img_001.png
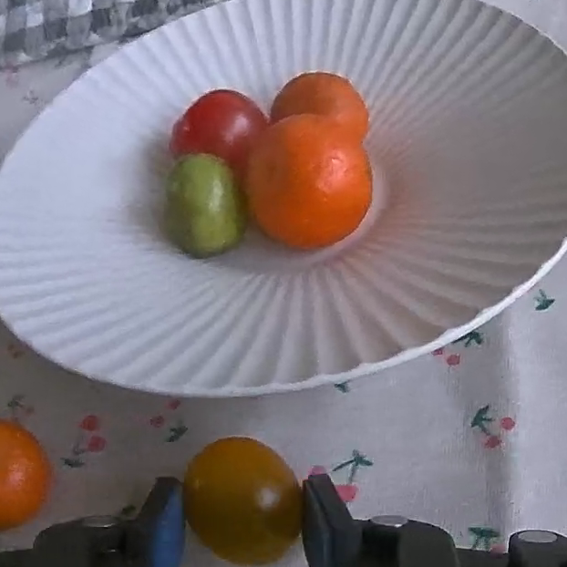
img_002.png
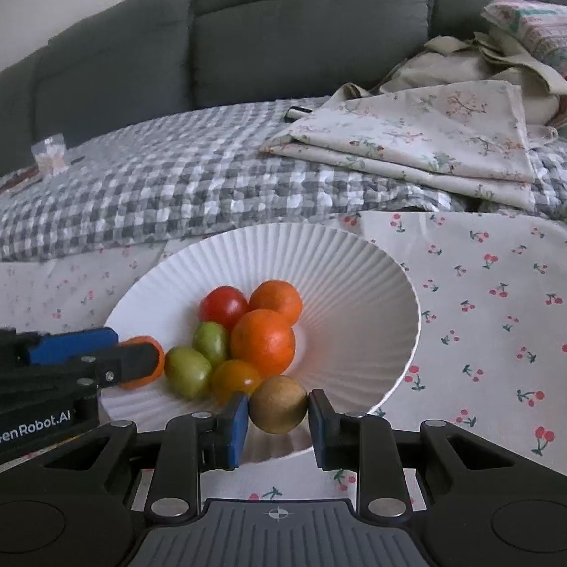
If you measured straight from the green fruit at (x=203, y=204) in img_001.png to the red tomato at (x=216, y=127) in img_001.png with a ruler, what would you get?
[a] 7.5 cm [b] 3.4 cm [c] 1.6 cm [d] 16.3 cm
b
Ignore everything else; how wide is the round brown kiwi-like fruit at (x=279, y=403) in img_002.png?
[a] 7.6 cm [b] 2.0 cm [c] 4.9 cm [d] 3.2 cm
b
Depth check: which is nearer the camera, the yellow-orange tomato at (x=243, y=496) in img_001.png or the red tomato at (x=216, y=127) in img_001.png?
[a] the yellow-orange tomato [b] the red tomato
a
